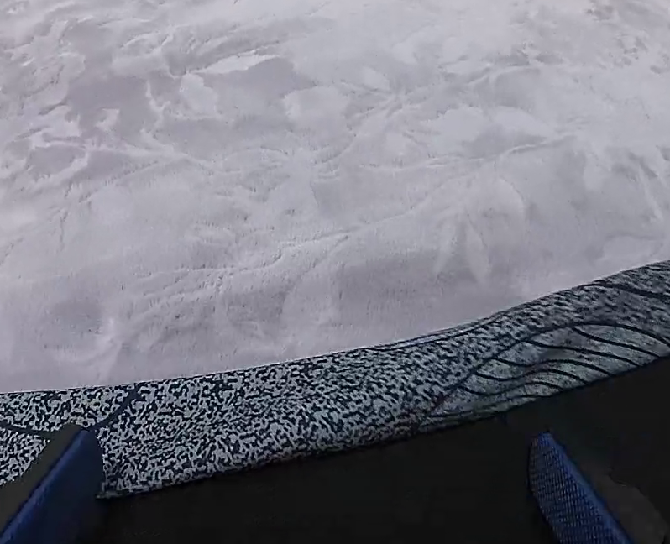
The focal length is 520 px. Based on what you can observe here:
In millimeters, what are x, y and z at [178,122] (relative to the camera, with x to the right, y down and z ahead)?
(-71, -68, 223)

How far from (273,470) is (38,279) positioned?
0.12m

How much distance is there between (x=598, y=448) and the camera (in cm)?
12.6

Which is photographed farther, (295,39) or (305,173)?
(295,39)

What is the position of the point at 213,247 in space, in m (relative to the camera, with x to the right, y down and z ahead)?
(-0.043, -0.009, 0.181)

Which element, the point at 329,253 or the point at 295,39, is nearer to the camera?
the point at 329,253

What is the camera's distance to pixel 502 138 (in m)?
0.21

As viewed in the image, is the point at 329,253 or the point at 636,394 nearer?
the point at 636,394

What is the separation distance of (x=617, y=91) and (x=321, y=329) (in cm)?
20.6

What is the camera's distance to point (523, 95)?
8.98 inches

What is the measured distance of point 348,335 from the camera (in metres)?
0.16

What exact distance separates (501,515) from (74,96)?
0.884ft

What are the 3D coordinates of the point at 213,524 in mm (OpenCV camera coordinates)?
(-29, 62, 115)

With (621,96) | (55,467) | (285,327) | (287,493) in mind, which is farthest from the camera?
(621,96)

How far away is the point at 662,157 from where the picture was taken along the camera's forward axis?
206 millimetres

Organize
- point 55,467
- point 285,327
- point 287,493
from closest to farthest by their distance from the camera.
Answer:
1. point 55,467
2. point 287,493
3. point 285,327

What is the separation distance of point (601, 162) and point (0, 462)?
0.25m

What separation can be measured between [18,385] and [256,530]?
9.6 centimetres

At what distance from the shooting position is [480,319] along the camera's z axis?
158 millimetres

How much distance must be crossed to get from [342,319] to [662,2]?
0.37 meters

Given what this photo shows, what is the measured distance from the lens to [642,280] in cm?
14.5

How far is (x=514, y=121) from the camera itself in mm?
216

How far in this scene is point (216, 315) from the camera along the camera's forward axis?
0.541 feet
